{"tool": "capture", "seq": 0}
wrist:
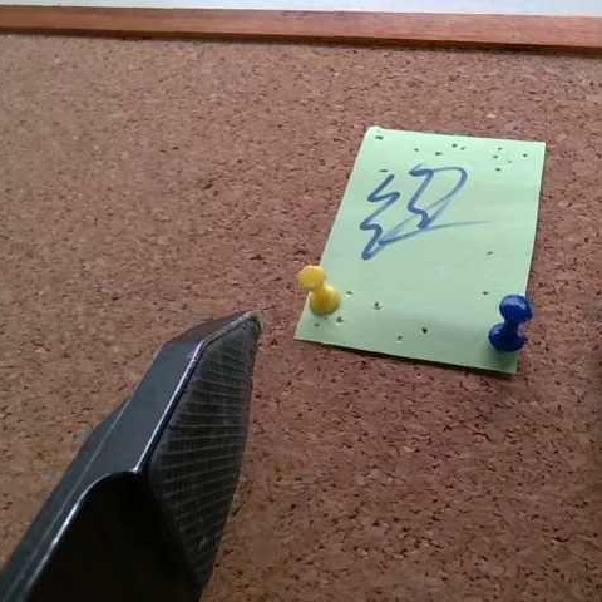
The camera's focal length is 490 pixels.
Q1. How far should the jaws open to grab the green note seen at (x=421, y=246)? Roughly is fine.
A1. Looks like 5 cm.

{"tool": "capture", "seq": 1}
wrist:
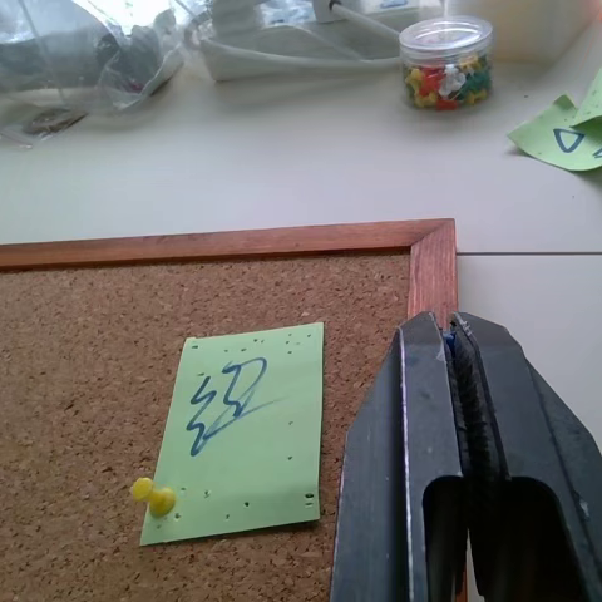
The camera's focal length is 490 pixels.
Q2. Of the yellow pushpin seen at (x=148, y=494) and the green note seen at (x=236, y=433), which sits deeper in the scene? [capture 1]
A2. The green note is further away.

